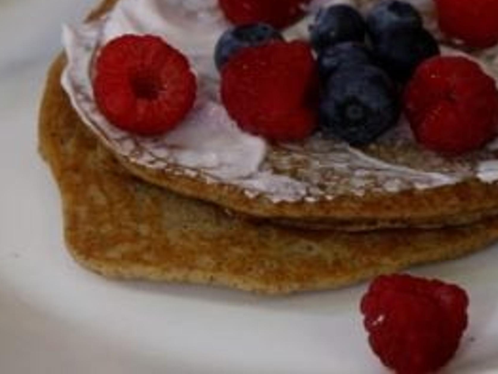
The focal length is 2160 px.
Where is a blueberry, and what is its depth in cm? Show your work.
Pixel: (358, 104)
Opposite edges: (323, 128), (392, 81)
Apparent span = sqrt((392 - 323)^2 + (128 - 81)^2) = 83 px
True span: about 1.6 cm
Depth = focal length * true span / apparent span = 2160 * 1.6 / 83 = 41.6 cm
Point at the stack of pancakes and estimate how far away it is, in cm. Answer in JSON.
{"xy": [267, 228], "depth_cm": 41.1}
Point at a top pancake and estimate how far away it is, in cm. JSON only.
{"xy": [324, 155], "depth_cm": 41.6}
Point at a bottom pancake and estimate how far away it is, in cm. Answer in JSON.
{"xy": [226, 239], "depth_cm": 40.8}
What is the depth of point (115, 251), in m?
0.403
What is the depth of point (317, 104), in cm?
41.8
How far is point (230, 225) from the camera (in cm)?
41.2
